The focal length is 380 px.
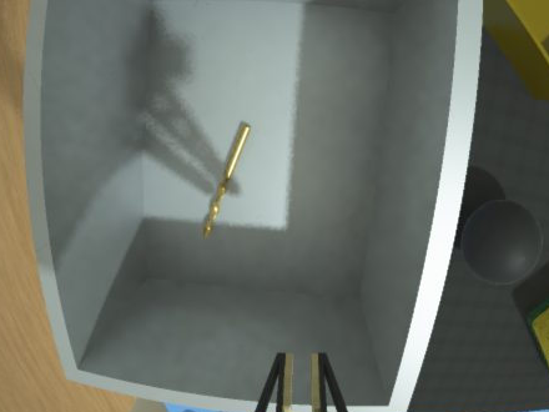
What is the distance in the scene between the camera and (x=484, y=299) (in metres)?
0.183

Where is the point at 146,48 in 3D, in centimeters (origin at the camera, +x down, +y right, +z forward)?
(-7.1, -6.0, 15.7)

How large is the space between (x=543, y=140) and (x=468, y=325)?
110 mm

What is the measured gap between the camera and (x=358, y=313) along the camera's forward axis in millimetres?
168

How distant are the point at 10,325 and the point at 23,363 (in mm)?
199

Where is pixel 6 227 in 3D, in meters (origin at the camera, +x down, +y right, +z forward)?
(0.079, -0.934, 1.094)

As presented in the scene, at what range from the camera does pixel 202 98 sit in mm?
162

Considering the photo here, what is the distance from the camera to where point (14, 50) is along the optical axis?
3.040 ft

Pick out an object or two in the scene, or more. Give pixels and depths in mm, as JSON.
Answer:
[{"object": "bin", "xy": [313, 170], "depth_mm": 168}]

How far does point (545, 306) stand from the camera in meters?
0.176

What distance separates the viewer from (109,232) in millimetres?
143

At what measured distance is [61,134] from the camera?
0.104 meters

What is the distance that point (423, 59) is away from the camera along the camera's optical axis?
0.104 meters
